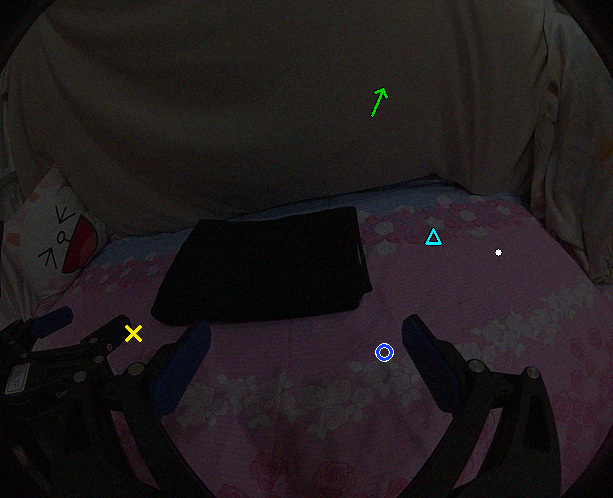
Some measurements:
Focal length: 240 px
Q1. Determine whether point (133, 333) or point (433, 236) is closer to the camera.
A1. point (133, 333)

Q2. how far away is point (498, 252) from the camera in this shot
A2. 11.2 in

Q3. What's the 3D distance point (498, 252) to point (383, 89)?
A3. 12.4 in

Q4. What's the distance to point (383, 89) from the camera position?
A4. 11.5 in

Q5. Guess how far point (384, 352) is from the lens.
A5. 8.3 in

